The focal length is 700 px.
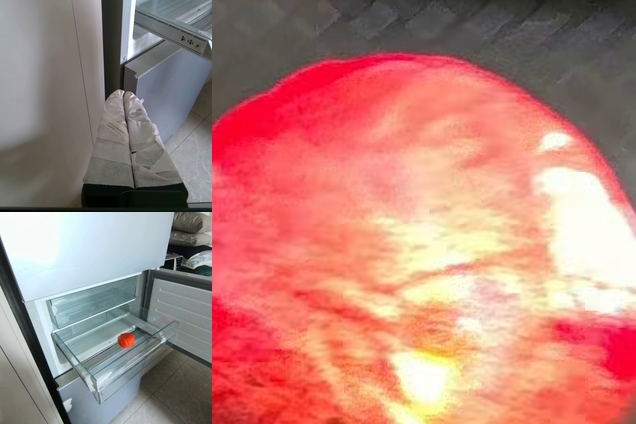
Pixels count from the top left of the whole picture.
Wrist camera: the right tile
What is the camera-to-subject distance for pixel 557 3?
0.19m

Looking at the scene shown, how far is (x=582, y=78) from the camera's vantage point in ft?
0.60

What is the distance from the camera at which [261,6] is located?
0.19m

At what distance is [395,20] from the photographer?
0.19 meters

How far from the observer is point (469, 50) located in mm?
184

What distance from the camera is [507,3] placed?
189 millimetres

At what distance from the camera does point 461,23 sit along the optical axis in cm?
18.7
